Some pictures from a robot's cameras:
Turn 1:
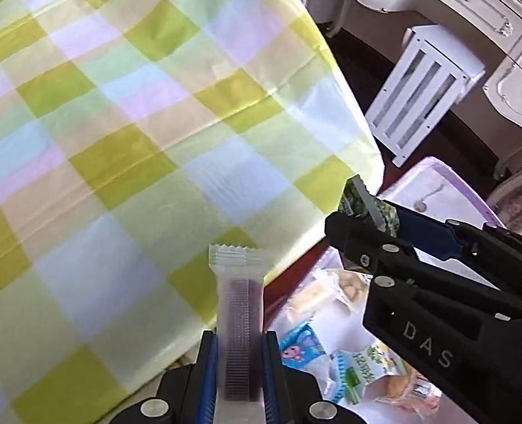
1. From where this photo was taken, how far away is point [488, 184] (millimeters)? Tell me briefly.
Depth: 1461 millimetres.
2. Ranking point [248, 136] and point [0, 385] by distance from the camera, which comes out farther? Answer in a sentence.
Point [248, 136] is the farther one.
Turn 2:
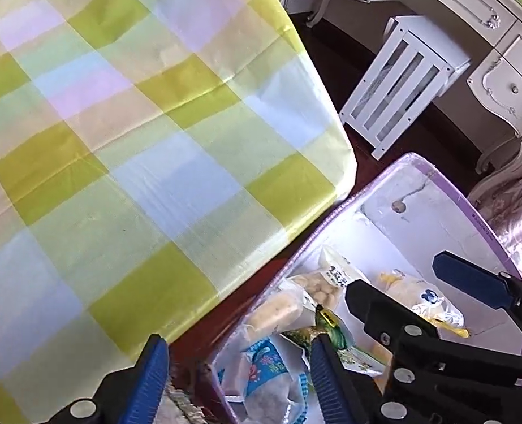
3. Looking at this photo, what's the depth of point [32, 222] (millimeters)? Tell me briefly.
Roughly 156 millimetres from the viewpoint.
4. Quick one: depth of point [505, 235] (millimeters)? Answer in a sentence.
It's about 994 millimetres away.
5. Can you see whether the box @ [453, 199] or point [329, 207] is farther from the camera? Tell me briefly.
Probably the box @ [453, 199].
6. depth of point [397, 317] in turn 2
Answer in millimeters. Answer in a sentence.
It's roughly 133 millimetres from the lens.
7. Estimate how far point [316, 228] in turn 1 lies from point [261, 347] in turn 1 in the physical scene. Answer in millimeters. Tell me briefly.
About 137 millimetres, straight-line.
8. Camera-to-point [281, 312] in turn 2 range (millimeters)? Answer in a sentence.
Point [281, 312] in turn 2 sits about 284 millimetres away.
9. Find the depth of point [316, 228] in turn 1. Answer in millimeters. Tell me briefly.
About 238 millimetres from the camera.
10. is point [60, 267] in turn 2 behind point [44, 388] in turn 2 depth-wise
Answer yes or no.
Yes.
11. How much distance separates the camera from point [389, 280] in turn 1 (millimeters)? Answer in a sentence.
The depth is 109 millimetres.
